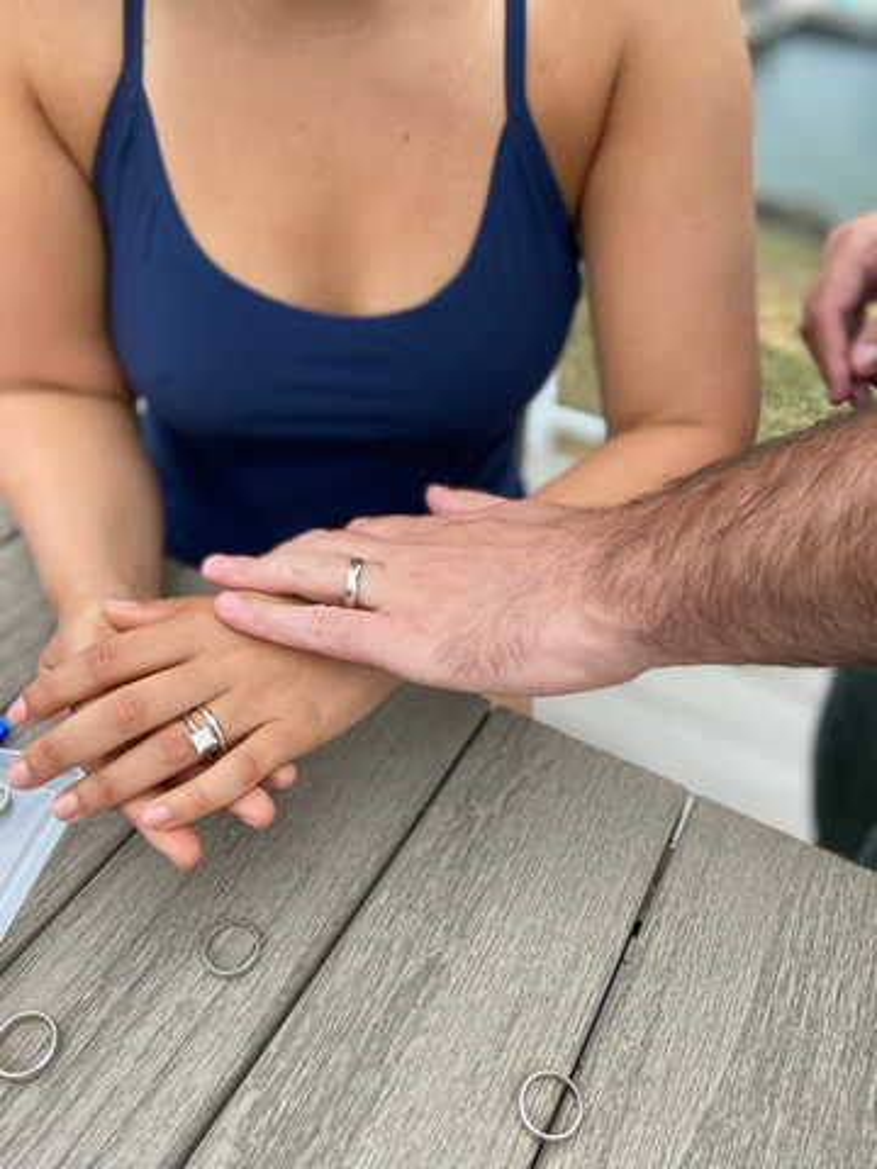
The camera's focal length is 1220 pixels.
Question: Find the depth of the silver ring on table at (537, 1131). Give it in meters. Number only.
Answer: 0.373

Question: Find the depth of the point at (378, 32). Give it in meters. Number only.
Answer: 0.507

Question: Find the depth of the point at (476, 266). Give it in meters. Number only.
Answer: 0.534

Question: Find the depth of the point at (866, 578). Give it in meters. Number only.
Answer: 0.369

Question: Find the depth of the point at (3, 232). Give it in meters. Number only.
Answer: 0.521

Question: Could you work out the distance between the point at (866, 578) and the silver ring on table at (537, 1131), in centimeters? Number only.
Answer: 19.6

